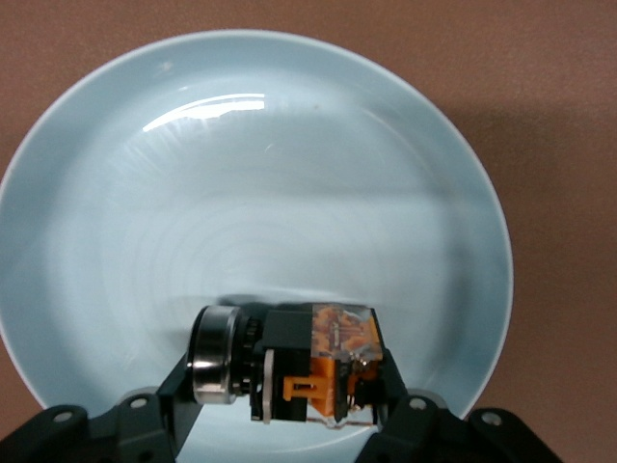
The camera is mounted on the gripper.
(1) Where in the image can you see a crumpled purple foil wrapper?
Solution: This image doesn't seem to have a crumpled purple foil wrapper in it.
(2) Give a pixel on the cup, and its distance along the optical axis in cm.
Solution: This photo doesn't show any cup.
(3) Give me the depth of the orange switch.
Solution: 11.8 centimeters
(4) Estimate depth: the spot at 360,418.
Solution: 12.8 centimeters
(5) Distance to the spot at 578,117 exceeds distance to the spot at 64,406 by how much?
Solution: 2.8 centimeters
